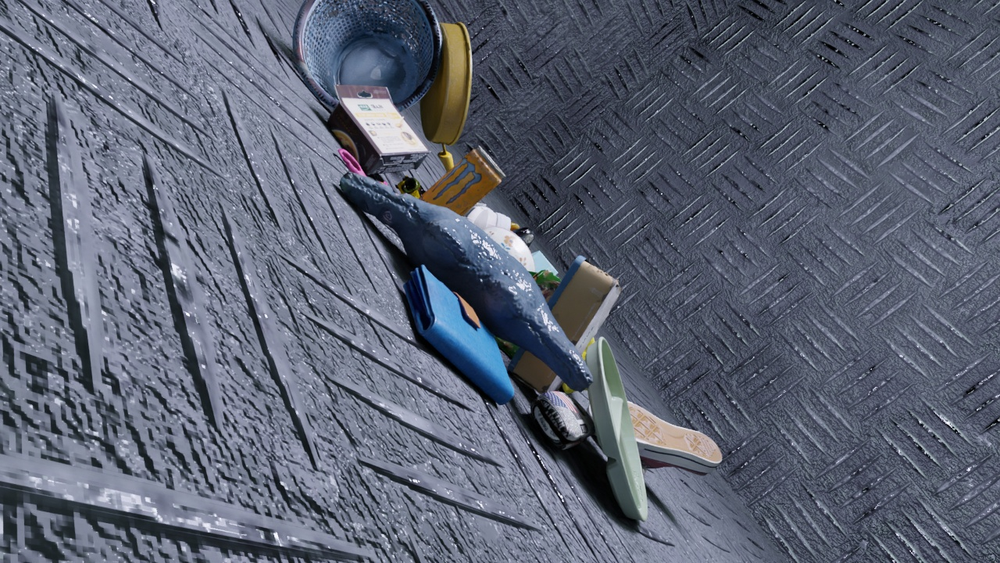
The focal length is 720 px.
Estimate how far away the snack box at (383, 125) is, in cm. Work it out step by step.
Endpoints: (339, 84), (398, 172)
True size: about 15.2 cm
Apparent size = sqrt((398 - 339)^2 + (172 - 84)^2) = 106 px
Distance = focal length * true size / apparent size = 720 * 15.2 / 106 = 103.2 cm
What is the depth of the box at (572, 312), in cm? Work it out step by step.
Endpoints: (601, 269), (529, 386)
True size: about 17.0 cm
Apparent size = sqrt((601 - 529)^2 + (386 - 269)^2) = 137 px
Distance = focal length * true size / apparent size = 720 * 17.0 / 137 = 89.3 cm
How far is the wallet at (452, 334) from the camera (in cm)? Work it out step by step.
Endpoints: (404, 287), (513, 387)
True size: about 14.9 cm
Apparent size = sqrt((513 - 404)^2 + (387 - 287)^2) = 148 px
Distance = focal length * true size / apparent size = 720 * 14.9 / 148 = 72.5 cm
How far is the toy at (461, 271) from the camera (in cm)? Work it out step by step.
Endpoints: (354, 173), (590, 384)
True size: about 36.3 cm
Apparent size = sqrt((590 - 354)^2 + (384 - 173)^2) = 317 px
Distance = focal length * true size / apparent size = 720 * 36.3 / 317 = 82.4 cm
